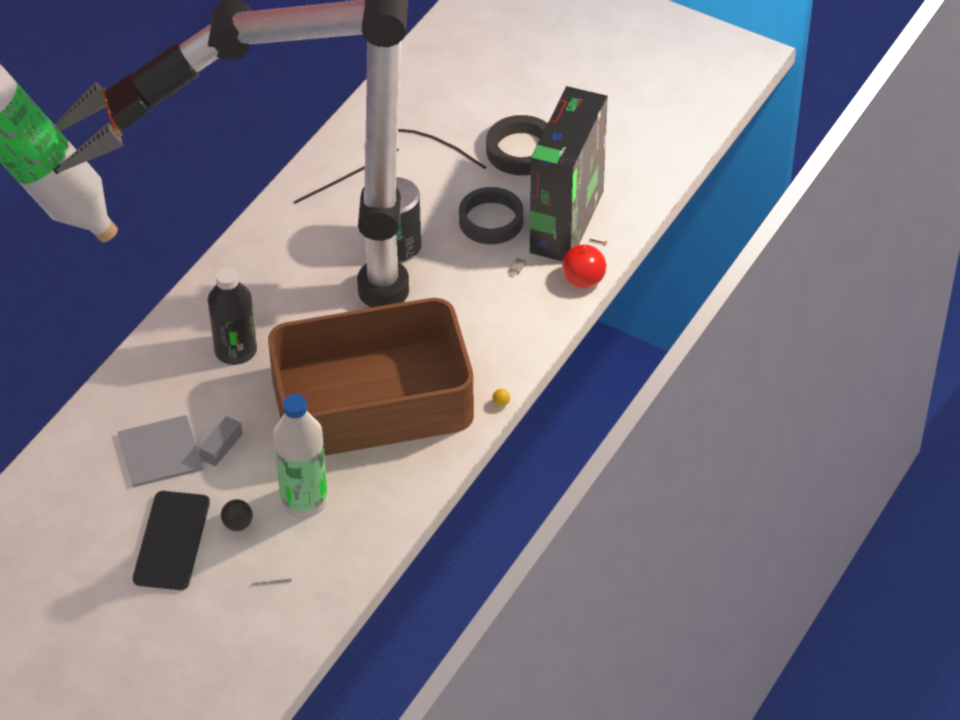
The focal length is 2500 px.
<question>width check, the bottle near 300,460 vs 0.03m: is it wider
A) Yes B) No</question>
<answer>A</answer>
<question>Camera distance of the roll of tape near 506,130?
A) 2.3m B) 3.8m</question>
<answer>B</answer>
